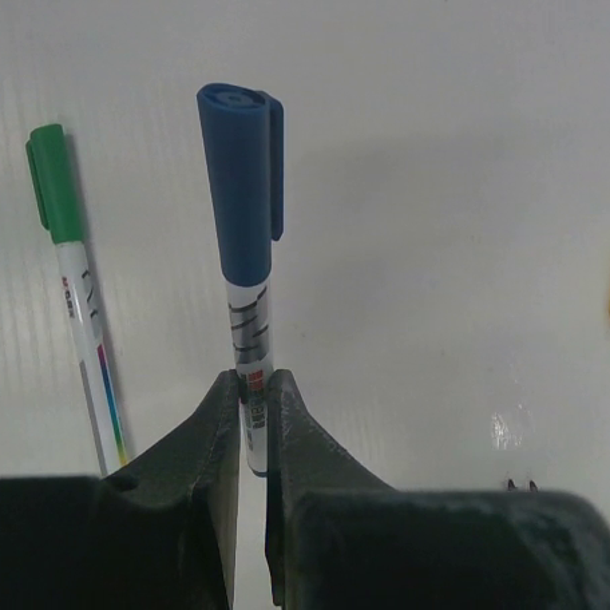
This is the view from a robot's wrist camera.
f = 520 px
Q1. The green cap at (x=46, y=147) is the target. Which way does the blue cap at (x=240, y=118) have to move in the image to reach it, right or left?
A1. left

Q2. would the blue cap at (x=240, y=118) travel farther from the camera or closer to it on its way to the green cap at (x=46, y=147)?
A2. farther

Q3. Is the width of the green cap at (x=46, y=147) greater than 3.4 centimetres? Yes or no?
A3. No.

